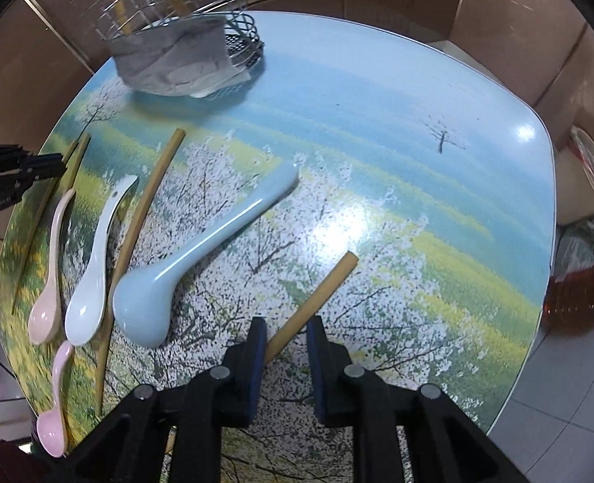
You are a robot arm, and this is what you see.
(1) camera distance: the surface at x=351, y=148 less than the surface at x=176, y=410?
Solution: No.
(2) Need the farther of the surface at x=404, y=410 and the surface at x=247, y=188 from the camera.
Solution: surface at x=247, y=188
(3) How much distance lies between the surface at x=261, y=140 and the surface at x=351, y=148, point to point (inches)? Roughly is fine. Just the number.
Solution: 2
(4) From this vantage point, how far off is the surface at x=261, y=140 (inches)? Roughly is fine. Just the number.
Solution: 6
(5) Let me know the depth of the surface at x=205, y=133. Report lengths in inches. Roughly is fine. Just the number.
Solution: 6
